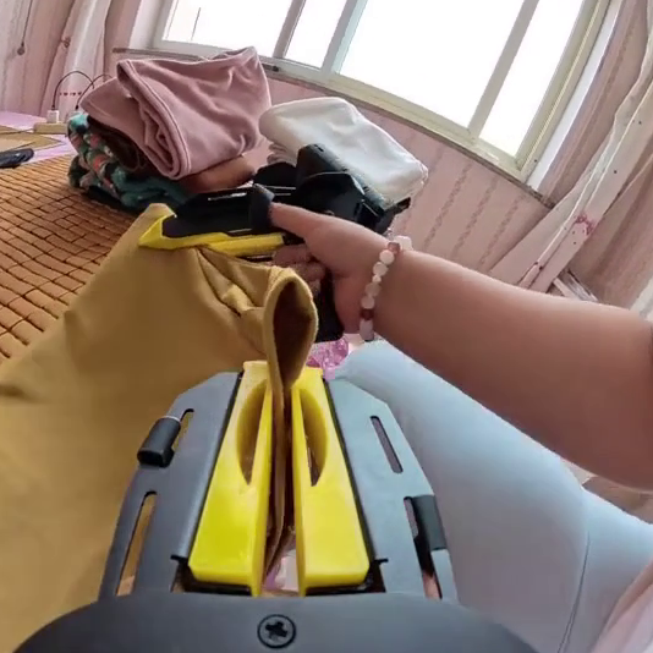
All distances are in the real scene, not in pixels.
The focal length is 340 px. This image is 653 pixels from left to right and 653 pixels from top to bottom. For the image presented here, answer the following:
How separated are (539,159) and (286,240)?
196.8 centimetres

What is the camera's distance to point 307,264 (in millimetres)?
244

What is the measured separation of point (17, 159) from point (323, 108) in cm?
88.8

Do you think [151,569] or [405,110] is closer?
[151,569]

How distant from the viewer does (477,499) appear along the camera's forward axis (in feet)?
0.789

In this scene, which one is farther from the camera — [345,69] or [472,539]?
[345,69]

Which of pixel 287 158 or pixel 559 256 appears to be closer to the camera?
pixel 287 158

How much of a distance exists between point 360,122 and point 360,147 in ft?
0.403

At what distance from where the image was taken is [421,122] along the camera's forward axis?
5.044ft

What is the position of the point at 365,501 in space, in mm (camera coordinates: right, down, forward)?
(9, 39, 71)

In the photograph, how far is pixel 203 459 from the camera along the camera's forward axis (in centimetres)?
7.7

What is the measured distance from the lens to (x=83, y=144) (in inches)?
23.39

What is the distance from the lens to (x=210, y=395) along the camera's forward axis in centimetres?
9.8

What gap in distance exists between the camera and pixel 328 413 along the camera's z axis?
0.096 meters

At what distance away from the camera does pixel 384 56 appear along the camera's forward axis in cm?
154.1

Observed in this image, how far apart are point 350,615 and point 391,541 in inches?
0.84

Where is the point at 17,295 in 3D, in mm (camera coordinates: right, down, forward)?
(-415, -54, 351)

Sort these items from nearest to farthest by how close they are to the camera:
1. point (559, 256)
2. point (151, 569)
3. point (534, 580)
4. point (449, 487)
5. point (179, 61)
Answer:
point (151, 569)
point (534, 580)
point (449, 487)
point (179, 61)
point (559, 256)

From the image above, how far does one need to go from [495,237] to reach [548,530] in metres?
1.731

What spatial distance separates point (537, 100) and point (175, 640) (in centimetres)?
227.4

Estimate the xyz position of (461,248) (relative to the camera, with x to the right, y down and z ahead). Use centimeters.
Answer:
(71.4, -41.4, 174.5)

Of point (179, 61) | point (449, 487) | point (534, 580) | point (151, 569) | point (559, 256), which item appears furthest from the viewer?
point (559, 256)

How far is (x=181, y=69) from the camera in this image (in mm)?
563
